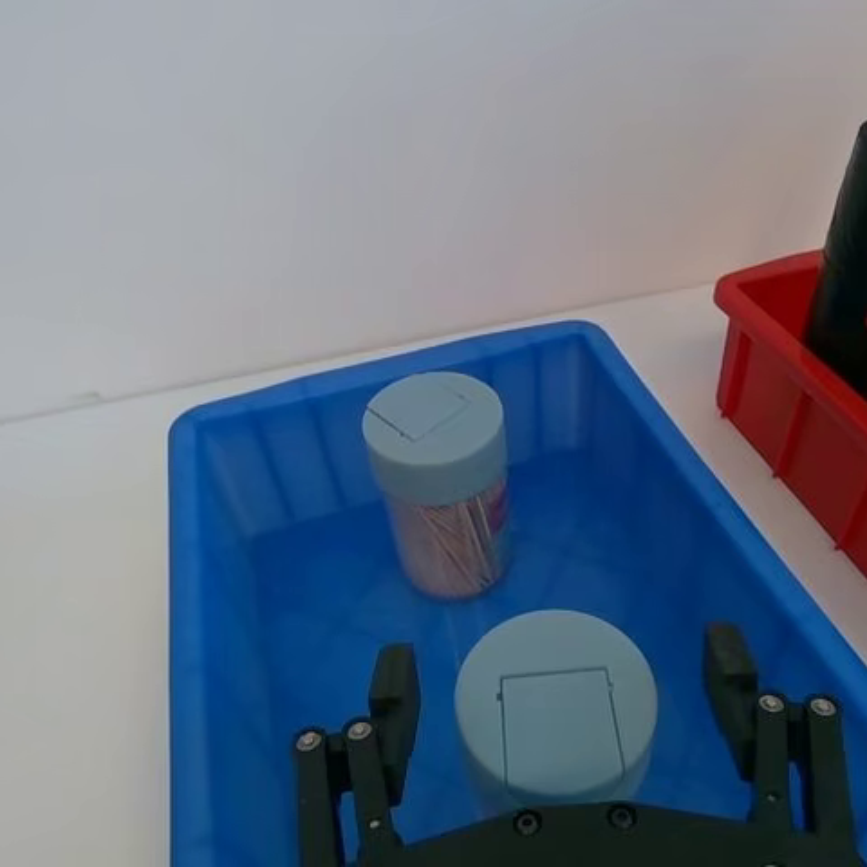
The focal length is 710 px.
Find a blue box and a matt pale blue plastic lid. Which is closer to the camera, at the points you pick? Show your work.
Blue box: pixel (288, 586), depth: about 28.5 cm
Matt pale blue plastic lid: pixel (432, 425), depth: about 23.7 cm
Comparison: 23.7 < 28.5
Closer to the camera: matt pale blue plastic lid
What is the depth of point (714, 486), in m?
0.235
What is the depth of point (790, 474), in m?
0.327
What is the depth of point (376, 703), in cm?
16.8
